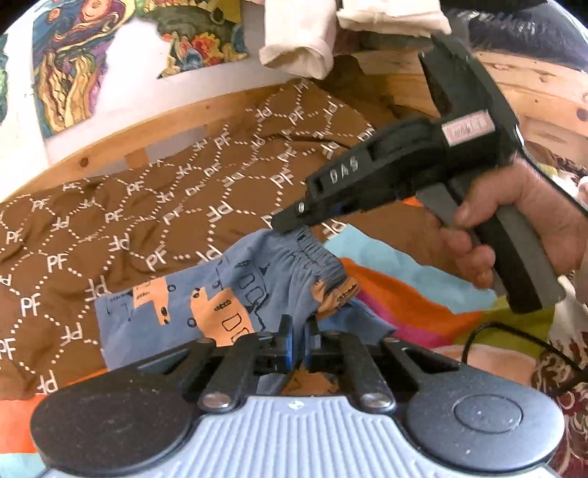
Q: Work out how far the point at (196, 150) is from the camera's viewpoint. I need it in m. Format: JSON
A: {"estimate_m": 0.494}
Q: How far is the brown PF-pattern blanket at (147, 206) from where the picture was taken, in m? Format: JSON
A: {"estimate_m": 0.399}
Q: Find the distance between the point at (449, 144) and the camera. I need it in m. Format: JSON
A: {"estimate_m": 0.120}
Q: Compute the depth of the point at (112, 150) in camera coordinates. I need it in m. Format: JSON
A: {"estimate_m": 0.418}
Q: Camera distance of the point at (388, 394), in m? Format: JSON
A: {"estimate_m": 0.062}
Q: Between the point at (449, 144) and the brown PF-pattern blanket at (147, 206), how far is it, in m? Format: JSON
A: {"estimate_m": 0.433}
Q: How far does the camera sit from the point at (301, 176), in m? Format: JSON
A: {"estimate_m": 0.377}
